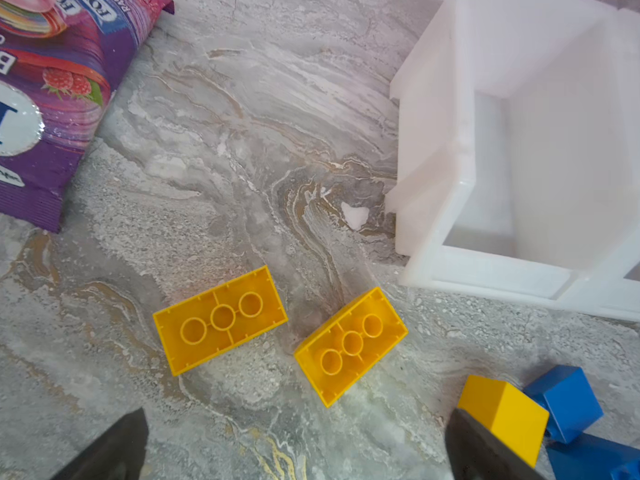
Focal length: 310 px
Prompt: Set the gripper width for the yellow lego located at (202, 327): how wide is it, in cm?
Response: 3.2cm.

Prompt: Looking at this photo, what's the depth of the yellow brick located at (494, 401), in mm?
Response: 184mm.

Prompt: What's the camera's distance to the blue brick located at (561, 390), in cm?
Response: 20.8cm.

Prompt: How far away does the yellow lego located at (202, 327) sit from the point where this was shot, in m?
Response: 0.167m.

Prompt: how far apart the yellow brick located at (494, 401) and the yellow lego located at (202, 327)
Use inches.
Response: 6.9in.

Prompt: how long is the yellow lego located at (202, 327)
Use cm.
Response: 6.4cm.

